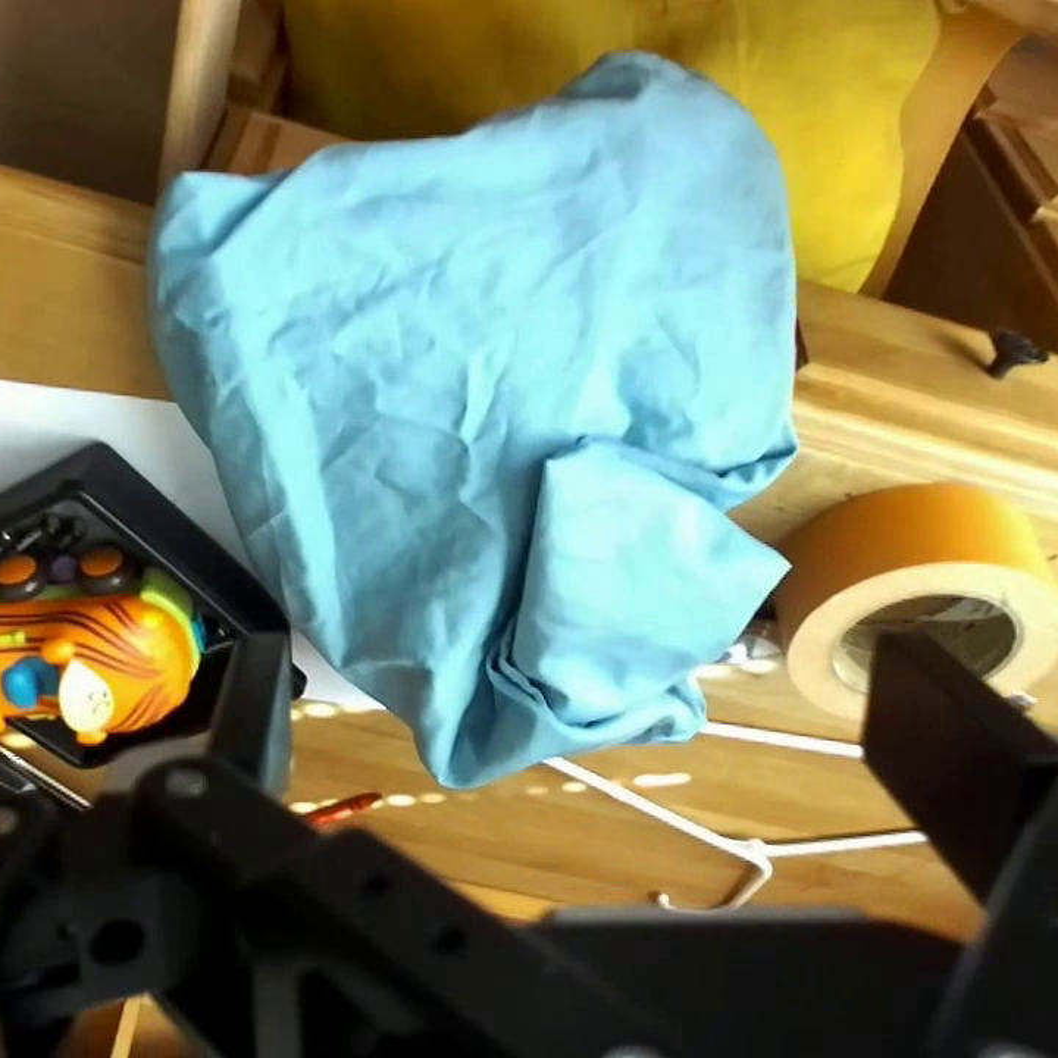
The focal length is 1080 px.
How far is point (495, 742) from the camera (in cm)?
48.1
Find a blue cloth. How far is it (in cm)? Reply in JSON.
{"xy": [487, 369], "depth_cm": 41.0}
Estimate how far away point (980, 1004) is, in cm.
7.5
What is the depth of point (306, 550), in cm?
46.0
